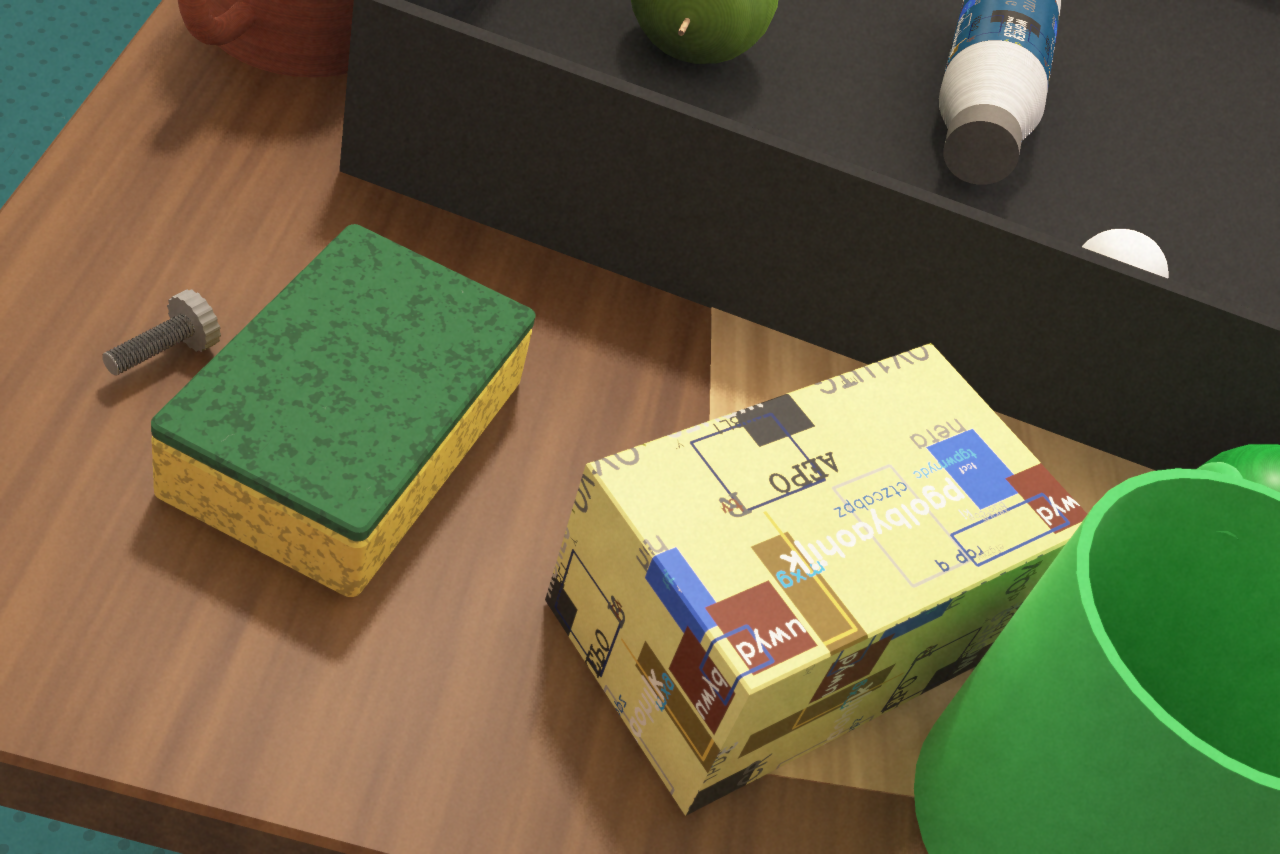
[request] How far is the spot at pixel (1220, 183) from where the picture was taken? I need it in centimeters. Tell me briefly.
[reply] The camera is 65.1 centimeters from the spot at pixel (1220, 183).
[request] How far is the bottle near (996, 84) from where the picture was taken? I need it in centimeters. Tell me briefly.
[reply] The camera is 59.0 centimeters from the bottle near (996, 84).
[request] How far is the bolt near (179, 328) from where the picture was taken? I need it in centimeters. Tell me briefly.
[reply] The camera is 44.7 centimeters from the bolt near (179, 328).
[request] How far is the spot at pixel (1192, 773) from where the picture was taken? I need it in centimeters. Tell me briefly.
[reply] The camera is 31.2 centimeters from the spot at pixel (1192, 773).
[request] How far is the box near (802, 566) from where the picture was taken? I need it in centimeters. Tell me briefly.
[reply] The camera is 37.0 centimeters from the box near (802, 566).
